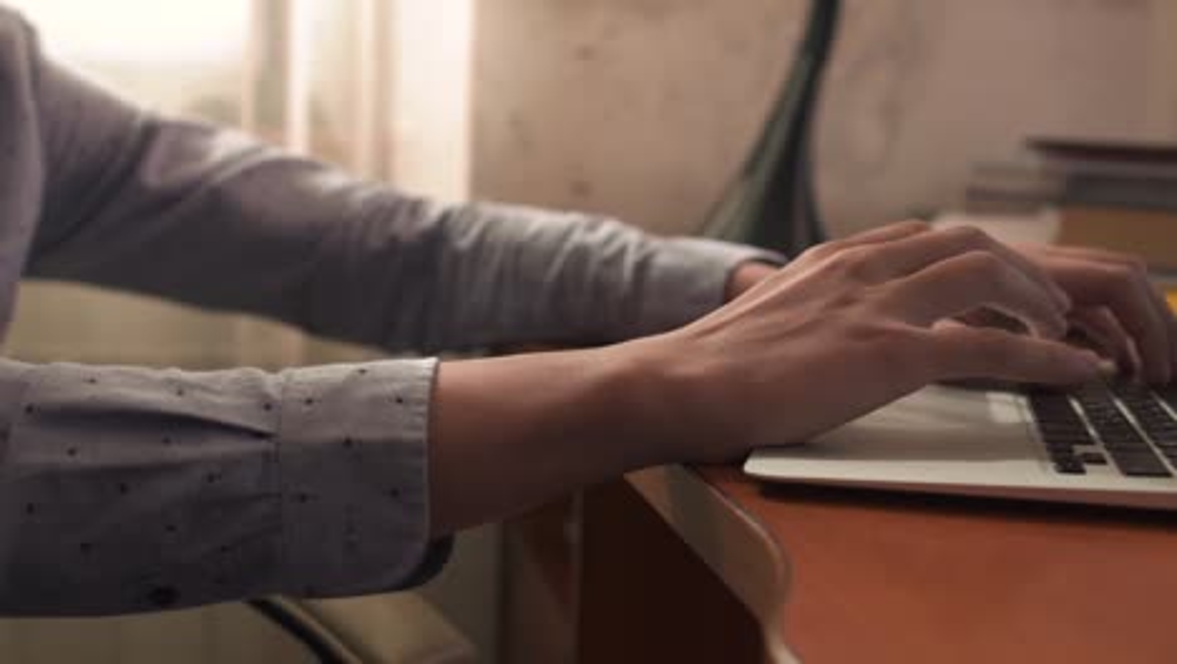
Operator: Please report the distance between the lens and the shirt cuff @ column 355, row 479. In inches, please. Round it.
Robot: about 37 in
Operator: Depth estimate for pixel column 265, row 476, please. In inches, please. Round it.
Robot: about 36 in
Operator: How far away from the viewer does pixel column 770, row 428 sit? In inches, please. Round it.
Robot: about 38 in
Operator: How distant is pixel column 770, row 428 from pixel column 265, row 476? In inches, please. Round it.
Robot: about 9 in
Operator: Depth reading at pixel column 448, row 474? In inches, please. Round it.
Robot: about 37 in
Operator: What distance separates pixel column 164, row 421 from the camera? In inches, please. Round it.
Robot: about 37 in
